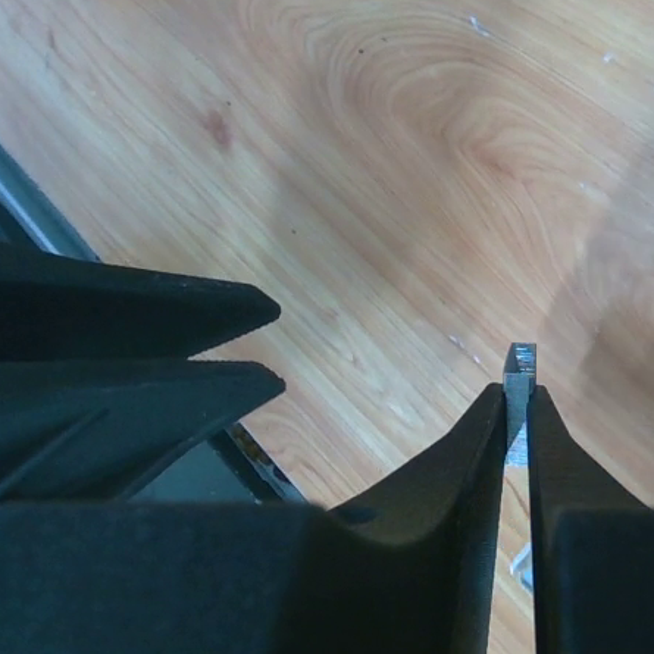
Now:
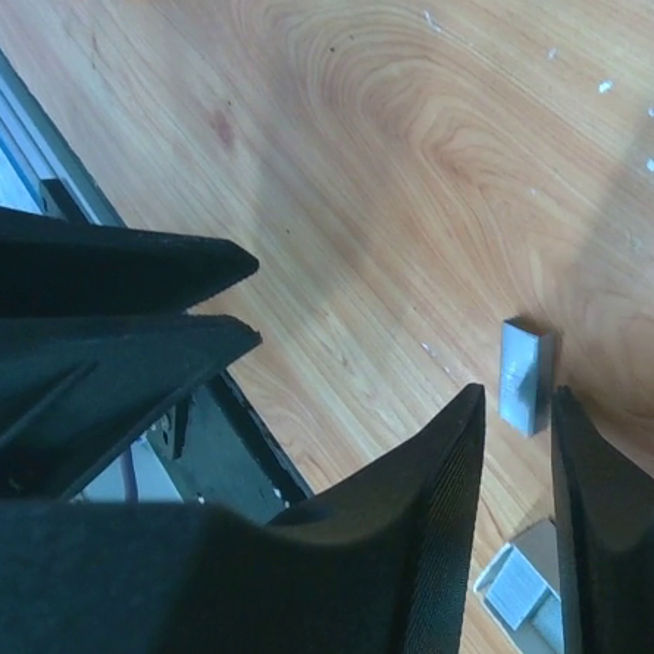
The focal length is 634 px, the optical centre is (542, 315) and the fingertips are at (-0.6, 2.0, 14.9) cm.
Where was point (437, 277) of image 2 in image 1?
[469, 269]
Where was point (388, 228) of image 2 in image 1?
[416, 223]
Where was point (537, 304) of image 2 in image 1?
[581, 290]
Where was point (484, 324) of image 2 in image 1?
[521, 312]
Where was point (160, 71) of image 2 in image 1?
[140, 70]
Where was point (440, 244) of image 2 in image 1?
[475, 237]
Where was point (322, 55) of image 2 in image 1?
[348, 56]
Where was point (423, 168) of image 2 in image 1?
[461, 165]
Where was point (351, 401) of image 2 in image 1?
[361, 400]
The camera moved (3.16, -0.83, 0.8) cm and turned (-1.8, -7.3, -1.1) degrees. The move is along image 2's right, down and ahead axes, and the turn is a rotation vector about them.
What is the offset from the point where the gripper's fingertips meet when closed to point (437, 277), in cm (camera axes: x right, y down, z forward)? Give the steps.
Same point in image 1: (469, 269)
Lens distortion: small
Without the rotation = (469, 269) rotated by (1.8, 7.3, 1.1) degrees = (551, 249)
Shift in x = 551 - 437 = 114 px
Pixels from centre = 551 - 542 = 9 px
Depth = (focal length * move right - pixels from centre * move ahead) / shift = (634 * 3.16 - 9 * 0.8) / 114 = (2003.44 - 7.2) / 114 = 1996.24 / 114 = 17.5 cm
Right of the camera = (x - centre x) * depth / focal length = (437 - 542) * 17.5 / 634 = -2.9 cm
Down from the camera = (y - centre y) * depth / focal length = (277 - 315) * 17.5 / 634 = -1.0 cm
Offset = (right, down, depth) - fingertips = (-2.9, -1.0, 17.5) - (-0.6, 2.0, 14.9) = (-2.3, -3.0, 2.6) cm
Would closing now pinch that exact spot? no
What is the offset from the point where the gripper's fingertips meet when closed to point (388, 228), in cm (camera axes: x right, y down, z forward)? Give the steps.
Same point in image 1: (416, 223)
Lens distortion: small
Without the rotation = (416, 223) rotated by (1.8, 7.3, 1.1) degrees = (500, 203)
Shift in x = 500 - 388 = 112 px
Pixels from centre = 500 - 542 = -42 px
Depth = (focal length * move right - pixels from centre * move ahead) / shift = (634 * 3.16 - (-42) * 0.8) / 112 = (2003.44 - (-33.6)) / 112 = 2037.04 / 112 = 18.2 cm
Right of the camera = (x - centre x) * depth / focal length = (388 - 542) * 18.2 / 634 = -4.4 cm
Down from the camera = (y - centre y) * depth / focal length = (228 - 315) * 18.2 / 634 = -2.5 cm
Offset = (right, down, depth) - fingertips = (-4.4, -2.5, 18.2) - (-0.6, 2.0, 14.9) = (-3.8, -4.5, 3.3) cm
Would closing now pinch that exact spot? no
